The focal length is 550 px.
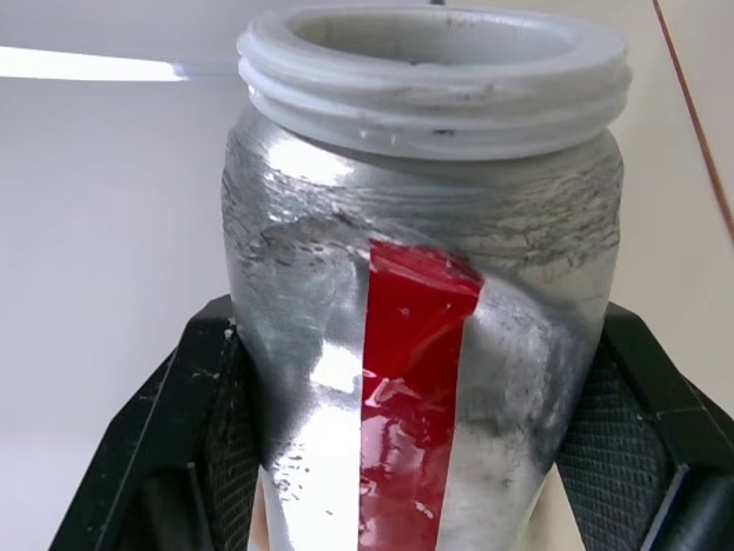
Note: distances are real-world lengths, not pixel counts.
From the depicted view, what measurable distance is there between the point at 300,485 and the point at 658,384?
1.88 inches

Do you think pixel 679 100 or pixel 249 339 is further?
pixel 679 100

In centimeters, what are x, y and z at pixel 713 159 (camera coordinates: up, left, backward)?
(3.8, -11.4, -18.0)

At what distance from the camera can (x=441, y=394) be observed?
63 millimetres

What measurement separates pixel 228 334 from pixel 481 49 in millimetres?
51

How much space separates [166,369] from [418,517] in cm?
3.9

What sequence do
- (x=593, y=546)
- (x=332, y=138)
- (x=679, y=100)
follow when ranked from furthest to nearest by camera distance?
(x=679, y=100)
(x=593, y=546)
(x=332, y=138)

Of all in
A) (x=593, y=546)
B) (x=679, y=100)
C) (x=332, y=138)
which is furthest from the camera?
(x=679, y=100)

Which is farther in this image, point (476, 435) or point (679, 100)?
point (679, 100)

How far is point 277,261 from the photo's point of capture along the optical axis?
2.38 inches

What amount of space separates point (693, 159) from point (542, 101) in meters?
0.17

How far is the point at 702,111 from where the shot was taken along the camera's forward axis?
0.19 meters

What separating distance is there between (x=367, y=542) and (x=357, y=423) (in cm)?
2.4

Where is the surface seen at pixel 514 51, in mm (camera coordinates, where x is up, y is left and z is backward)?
(29, -19, -71)

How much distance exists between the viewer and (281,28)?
0.205 ft

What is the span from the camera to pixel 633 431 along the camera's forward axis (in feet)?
0.21

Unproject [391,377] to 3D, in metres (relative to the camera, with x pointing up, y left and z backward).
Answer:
(-0.011, -0.003, -0.062)

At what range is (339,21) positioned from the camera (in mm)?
69

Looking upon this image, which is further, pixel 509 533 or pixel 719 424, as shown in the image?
pixel 509 533

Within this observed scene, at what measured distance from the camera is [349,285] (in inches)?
2.28

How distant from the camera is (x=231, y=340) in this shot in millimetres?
72

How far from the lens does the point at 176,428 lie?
60 mm
